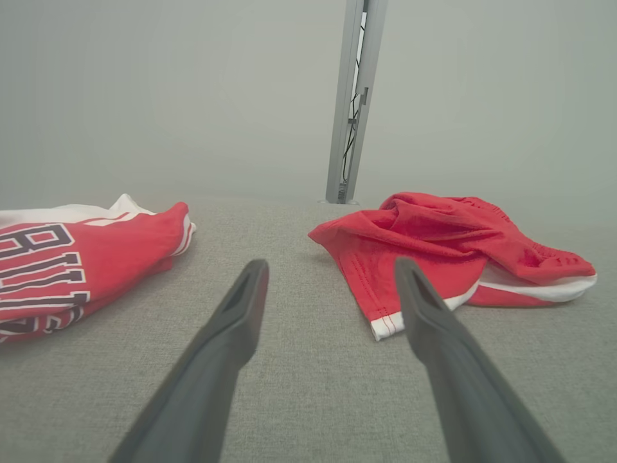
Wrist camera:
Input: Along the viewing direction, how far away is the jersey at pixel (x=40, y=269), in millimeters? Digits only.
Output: 232
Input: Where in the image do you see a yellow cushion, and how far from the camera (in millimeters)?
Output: no yellow cushion visible
